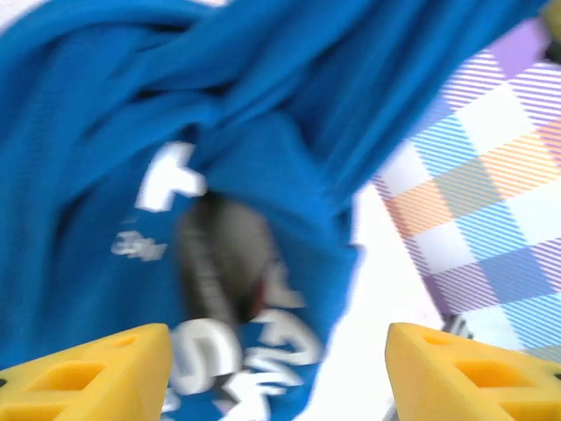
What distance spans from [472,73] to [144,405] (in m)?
0.680

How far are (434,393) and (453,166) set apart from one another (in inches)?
25.35

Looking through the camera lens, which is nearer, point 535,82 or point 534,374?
point 534,374

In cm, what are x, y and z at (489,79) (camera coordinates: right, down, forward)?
(35.5, -21.9, 56.5)

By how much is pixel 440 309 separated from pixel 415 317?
172 mm

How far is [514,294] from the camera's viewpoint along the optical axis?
609 millimetres

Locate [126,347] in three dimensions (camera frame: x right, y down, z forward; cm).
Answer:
(-3.3, 3.0, 7.6)

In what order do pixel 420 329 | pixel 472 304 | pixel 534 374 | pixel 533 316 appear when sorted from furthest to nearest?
1. pixel 472 304
2. pixel 533 316
3. pixel 420 329
4. pixel 534 374

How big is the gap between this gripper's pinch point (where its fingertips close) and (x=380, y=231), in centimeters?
53.9

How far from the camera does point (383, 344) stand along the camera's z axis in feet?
1.580

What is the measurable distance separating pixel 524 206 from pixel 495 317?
217 millimetres

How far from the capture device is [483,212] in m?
0.613

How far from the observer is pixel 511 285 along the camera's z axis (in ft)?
1.998

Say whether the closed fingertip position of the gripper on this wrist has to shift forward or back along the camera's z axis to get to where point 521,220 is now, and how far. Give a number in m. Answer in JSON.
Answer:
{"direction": "forward", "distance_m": 0.486}

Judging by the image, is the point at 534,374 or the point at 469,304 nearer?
the point at 534,374

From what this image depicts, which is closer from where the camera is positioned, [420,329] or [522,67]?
[420,329]

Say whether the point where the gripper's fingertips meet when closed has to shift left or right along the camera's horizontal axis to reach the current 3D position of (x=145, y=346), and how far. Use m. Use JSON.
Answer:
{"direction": "left", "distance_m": 0.030}

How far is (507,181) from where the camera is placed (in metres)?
0.580

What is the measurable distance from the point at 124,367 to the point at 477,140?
67.0cm

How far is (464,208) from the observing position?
2.072 feet

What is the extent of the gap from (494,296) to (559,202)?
199 millimetres

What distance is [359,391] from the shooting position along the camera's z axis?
1.362 ft

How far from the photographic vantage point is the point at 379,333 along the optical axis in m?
0.485

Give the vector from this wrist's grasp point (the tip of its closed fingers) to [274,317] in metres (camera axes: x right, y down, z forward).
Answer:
(-0.001, 0.005, 0.039)

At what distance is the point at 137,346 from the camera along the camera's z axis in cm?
7.6

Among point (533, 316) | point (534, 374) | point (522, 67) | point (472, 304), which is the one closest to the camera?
point (534, 374)

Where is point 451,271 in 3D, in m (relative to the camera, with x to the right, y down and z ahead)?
(0.345, 0.117, 0.669)
